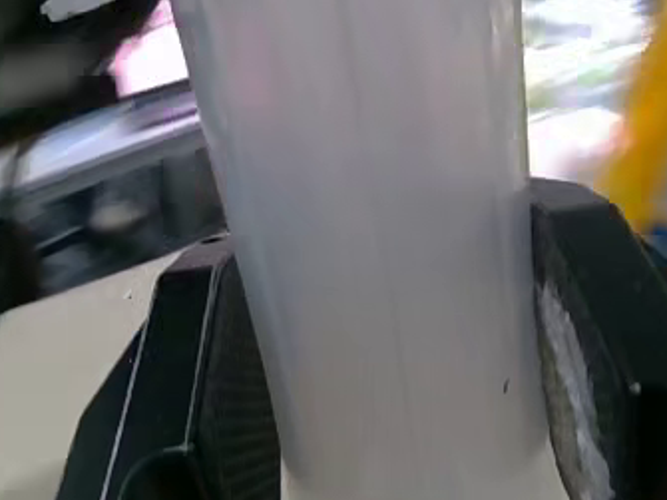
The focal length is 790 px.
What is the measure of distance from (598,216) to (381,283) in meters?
0.02

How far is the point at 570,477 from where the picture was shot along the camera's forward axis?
80 mm

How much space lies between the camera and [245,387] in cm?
7.9

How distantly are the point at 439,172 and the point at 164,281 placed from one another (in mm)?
30

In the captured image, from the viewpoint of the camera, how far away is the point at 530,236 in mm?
84

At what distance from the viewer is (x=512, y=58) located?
7.6 centimetres

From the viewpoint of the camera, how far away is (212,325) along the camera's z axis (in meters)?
0.07

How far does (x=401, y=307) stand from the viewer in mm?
78

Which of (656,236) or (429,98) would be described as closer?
(429,98)

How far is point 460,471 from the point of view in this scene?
88 millimetres

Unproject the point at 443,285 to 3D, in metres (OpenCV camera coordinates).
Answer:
(0.011, 0.003, 0.078)

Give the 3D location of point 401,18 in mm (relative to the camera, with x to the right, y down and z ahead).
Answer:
(6, -20, 68)

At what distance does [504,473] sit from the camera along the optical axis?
90mm

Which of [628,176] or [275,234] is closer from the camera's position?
[275,234]

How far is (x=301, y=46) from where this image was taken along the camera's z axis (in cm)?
6.9

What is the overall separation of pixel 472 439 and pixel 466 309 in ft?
0.05

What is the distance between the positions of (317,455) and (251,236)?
2.6cm

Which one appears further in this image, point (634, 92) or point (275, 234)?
point (634, 92)

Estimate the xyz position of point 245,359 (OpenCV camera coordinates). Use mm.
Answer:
(-9, 11, 80)
